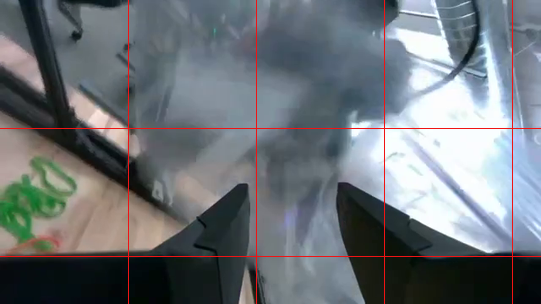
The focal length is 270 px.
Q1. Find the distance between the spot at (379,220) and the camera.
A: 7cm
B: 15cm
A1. A

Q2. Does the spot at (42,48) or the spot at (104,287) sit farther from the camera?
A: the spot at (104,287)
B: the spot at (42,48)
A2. B

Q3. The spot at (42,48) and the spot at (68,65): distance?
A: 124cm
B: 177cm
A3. B

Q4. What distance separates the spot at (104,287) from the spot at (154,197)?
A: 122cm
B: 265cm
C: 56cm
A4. C

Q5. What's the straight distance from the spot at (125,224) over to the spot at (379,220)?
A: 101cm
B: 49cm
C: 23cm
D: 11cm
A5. B

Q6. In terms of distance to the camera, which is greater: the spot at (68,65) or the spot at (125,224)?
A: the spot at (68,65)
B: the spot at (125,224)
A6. A

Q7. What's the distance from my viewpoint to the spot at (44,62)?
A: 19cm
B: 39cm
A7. B

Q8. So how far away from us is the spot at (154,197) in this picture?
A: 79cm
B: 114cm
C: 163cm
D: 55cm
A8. D

